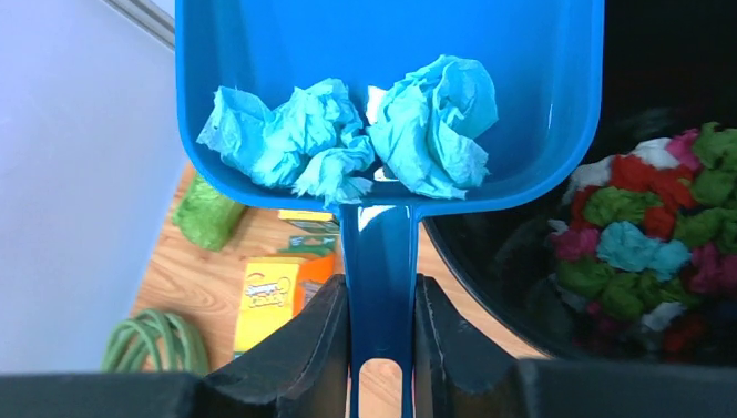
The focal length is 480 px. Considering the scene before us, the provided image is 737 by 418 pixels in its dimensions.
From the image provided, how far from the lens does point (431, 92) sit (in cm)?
13.3

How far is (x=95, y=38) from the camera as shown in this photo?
655mm

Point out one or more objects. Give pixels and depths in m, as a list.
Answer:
- blue dustpan [381,75]: 0.142 m

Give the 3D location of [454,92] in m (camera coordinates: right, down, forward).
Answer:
(0.025, -0.033, 0.135)

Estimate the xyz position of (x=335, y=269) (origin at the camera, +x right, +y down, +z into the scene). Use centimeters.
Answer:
(-3.8, 7.0, 54.6)

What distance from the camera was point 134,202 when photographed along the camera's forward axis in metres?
0.736

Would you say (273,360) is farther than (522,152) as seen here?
No

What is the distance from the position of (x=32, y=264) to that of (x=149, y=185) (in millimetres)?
190

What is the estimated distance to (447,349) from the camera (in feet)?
0.282

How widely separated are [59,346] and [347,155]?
72.6cm

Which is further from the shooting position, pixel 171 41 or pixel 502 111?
pixel 171 41

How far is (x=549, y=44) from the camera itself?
13.5 cm

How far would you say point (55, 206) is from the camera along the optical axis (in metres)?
0.646

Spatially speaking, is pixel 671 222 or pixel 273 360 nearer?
pixel 273 360

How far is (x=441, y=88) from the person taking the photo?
0.435ft

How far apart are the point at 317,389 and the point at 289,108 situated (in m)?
0.084

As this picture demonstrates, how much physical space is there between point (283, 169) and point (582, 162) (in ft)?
1.238

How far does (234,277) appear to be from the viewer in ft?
2.046
